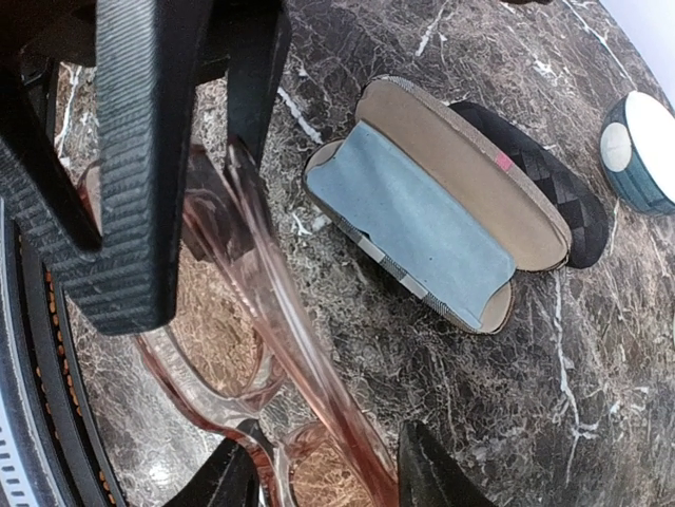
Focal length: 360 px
### How distant is the point at 236,105 from the point at 471,479 in cm?
The distance is about 25.8 centimeters.

### Which is nearer in depth, the point at 236,105 or the point at 177,450?
That's the point at 236,105.

### How far apart, point to point, are the point at 55,487 and the point at 553,387 in cm?
approx 38.0 centimeters

### Measured from the camera, is the point at 496,89 farther than the point at 471,479? True or false?
True.

